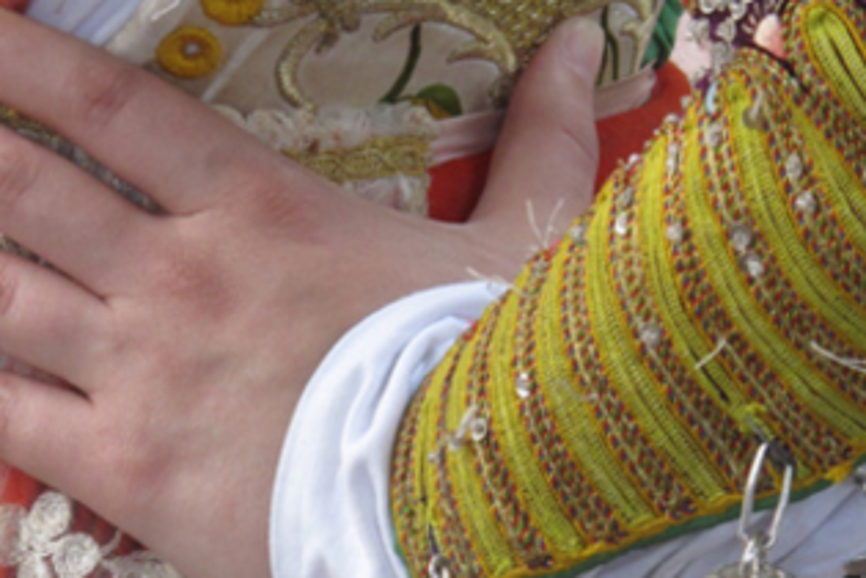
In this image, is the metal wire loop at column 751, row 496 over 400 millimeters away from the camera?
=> Yes.
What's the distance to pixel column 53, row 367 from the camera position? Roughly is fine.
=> 944 millimeters.
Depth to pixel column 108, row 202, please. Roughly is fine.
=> 945 millimeters.
